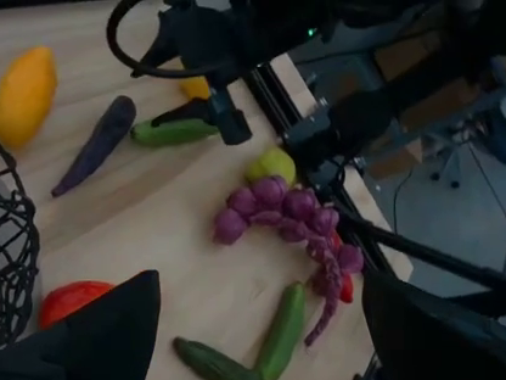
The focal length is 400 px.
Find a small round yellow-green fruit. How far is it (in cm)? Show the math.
Location: (274, 163)
Endpoints: (252, 163), (294, 167)
Apparent size = √((294 − 252)² + (167 − 163)²) = 42 px
True size ≈ 6.8 cm
Distance from the camera = focal length × true size ÷ apparent size = 400 × 6.8 ÷ 42 = 64.8 cm
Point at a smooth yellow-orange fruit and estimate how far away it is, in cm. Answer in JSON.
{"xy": [28, 82], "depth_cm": 39.7}
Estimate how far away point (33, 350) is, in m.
0.062
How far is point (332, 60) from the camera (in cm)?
235.5
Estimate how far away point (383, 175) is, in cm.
279.0
